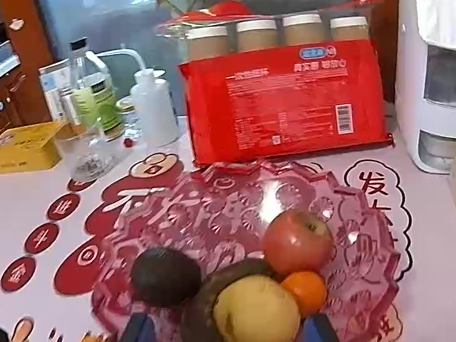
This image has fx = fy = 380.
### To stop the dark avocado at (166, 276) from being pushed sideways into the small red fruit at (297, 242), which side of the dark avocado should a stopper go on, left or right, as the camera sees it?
right

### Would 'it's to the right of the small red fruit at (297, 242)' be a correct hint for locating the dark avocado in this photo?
no

